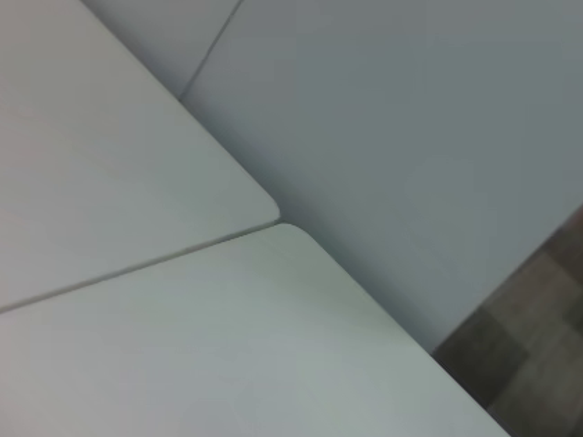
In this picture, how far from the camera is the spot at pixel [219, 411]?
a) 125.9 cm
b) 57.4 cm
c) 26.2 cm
b

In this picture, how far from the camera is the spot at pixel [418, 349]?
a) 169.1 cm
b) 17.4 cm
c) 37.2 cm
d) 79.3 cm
d

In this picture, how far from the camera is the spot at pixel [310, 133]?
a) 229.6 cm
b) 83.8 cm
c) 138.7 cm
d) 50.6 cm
b

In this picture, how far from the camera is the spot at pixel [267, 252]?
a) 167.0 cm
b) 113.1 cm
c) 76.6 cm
c

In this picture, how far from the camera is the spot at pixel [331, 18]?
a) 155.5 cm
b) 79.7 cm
b

